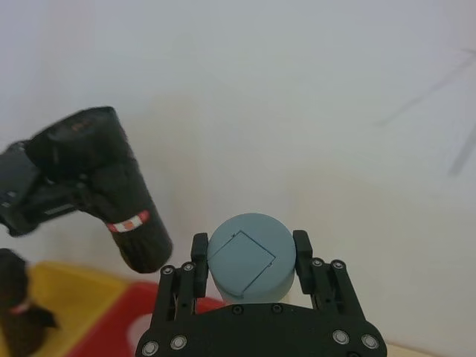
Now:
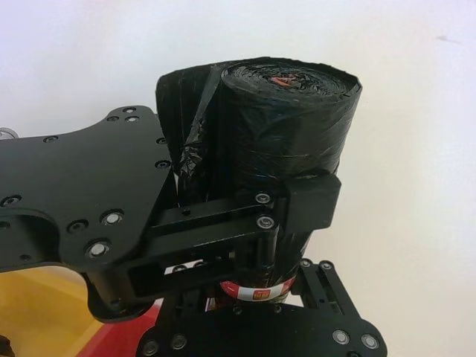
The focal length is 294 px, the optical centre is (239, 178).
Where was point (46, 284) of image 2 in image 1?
[76, 275]
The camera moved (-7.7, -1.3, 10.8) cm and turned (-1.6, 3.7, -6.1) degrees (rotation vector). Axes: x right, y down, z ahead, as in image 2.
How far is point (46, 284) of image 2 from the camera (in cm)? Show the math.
Same point in image 1: (76, 275)
Lens distortion: small
With the camera's turn undone = (76, 275) rotated by (1.6, -3.7, 6.1) degrees = (42, 250)
Parallax in y = 250 - 284 = -34 px
Pixels from centre = 250 - 178 = 72 px
Depth = (focal length * move down - pixels from centre * move ahead) / parallax = (294 * (-1.3) - 72 * 10.8) / (-34) = (-382.2 - 777.6) / (-34) = -1159.8 / (-34) = 34.1 cm
